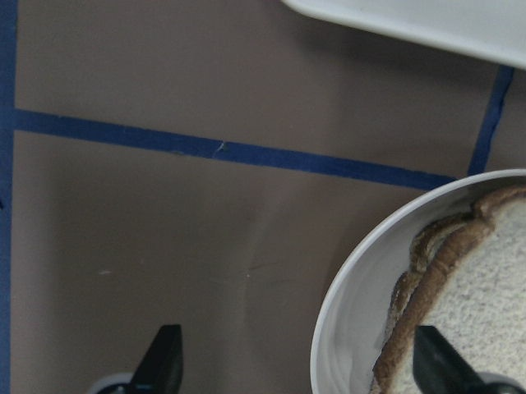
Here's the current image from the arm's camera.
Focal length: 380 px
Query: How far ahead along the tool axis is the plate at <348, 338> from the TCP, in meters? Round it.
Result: 0.06 m.
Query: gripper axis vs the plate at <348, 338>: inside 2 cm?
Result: Nope.
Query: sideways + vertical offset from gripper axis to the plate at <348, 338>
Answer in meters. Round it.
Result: Right 0.03 m and down 0.03 m.
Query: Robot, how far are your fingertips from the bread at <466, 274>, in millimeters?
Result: 99 mm.
